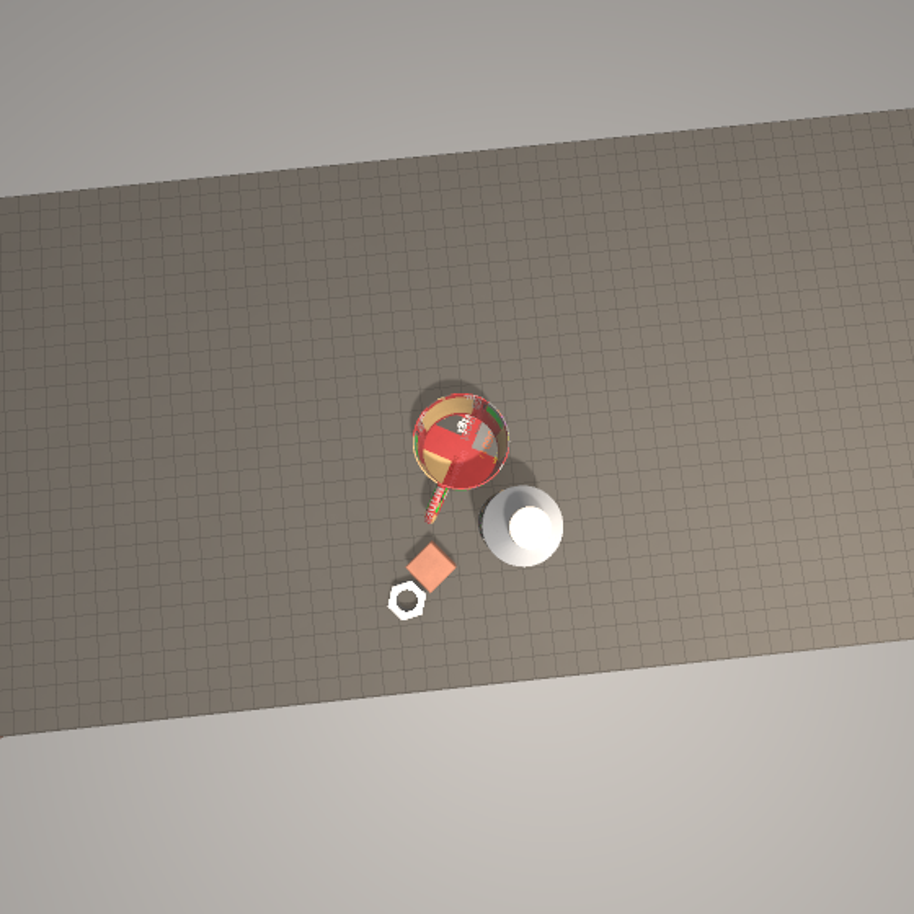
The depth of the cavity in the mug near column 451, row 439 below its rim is 86 mm.
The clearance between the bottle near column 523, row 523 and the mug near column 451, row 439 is 13 mm.
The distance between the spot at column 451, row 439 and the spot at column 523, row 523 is 172 mm.
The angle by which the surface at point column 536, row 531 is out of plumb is 90 degrees.
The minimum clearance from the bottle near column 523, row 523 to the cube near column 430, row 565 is 35 mm.
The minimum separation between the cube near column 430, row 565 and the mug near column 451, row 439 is 19 mm.
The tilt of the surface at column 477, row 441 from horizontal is 0 degrees.
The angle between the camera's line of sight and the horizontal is 85 degrees.
